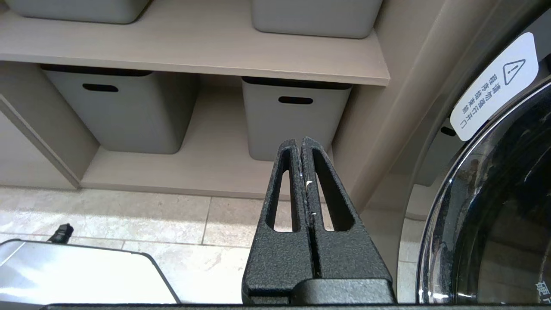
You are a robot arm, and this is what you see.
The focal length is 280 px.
Question: is the camera less than 2 meters away from the tiled floor seen at [128, 215]
Answer: yes

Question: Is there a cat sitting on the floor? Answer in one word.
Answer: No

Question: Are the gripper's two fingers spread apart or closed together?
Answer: The two fingers are closed together.

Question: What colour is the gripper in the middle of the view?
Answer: The gripper is black.

